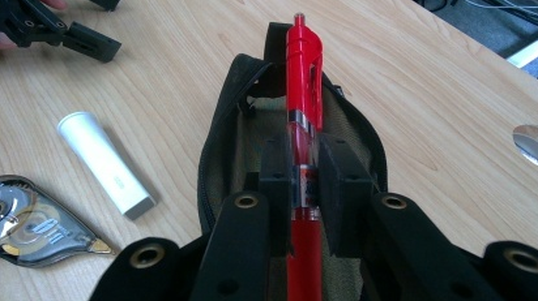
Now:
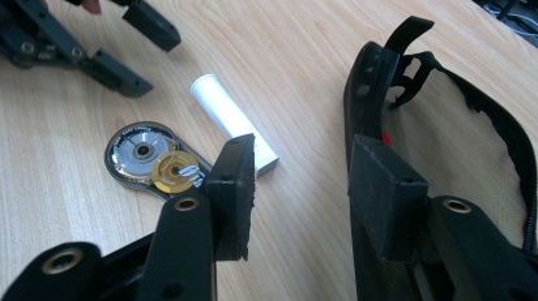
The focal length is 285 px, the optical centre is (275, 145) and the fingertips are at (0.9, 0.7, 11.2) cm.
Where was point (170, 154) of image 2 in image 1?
[27, 209]
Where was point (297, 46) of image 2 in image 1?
[195, 63]
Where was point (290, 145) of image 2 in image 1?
[176, 175]
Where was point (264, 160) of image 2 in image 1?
[131, 202]
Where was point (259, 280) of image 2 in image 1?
out of view
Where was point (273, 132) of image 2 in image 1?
[159, 163]
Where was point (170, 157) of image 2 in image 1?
[26, 212]
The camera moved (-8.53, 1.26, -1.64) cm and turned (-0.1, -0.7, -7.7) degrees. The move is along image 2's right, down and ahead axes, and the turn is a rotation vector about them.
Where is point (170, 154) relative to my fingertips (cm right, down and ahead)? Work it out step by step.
In image 1: (27, 209)
Lens distortion: small
With the camera's turn undone = (27, 209) rotated by (0.1, 0.7, 7.7) degrees = (27, 175)
Shift in x = 27 - 170 = -143 px
Pixels from centre = 27 - 275 = -248 px
Depth = (focal length * move right - pixels from centre * move ahead) / shift = (285 * (-8.53) - (-248) * (-1.64)) / (-143) = (-2431.05 - 406.72) / (-143) = -2837.77 / (-143) = 19.8 cm
Right of the camera = (x - centre x) * depth / focal length = (170 - 275) * 19.8 / 285 = -7.3 cm
Down from the camera = (y - centre y) * depth / focal length = (154 - 145) * 19.8 / 285 = 0.6 cm
Offset = (right, down, depth) - fingertips = (-7.3, 0.6, 19.8) - (0.9, 0.7, 11.2) = (-8.2, -0.1, 8.6) cm
If I closed now, would that point be between the fingertips? no
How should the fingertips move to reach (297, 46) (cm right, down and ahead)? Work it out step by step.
In image 1: (195, 63)
Lens distortion: small
With the camera's turn undone = (195, 63) rotated by (0.1, 0.7, 7.7) degrees = (210, 53)
Shift in x = 210 - 297 = -87 px
Pixels from centre = 210 - 275 = -65 px
Depth = (focal length * move right - pixels from centre * move ahead) / shift = (285 * (-8.53) - (-65) * (-1.64)) / (-87) = (-2431.05 - 106.6) / (-87) = -2537.65 / (-87) = 29.2 cm
Right of the camera ~ 2.3 cm
Down from the camera ~ -10.3 cm
Offset = (right, down, depth) - fingertips = (2.3, -10.3, 29.2) - (0.9, 0.7, 11.2) = (1.4, -11.0, 18.0) cm
If I closed now, would that point be between the fingertips? no
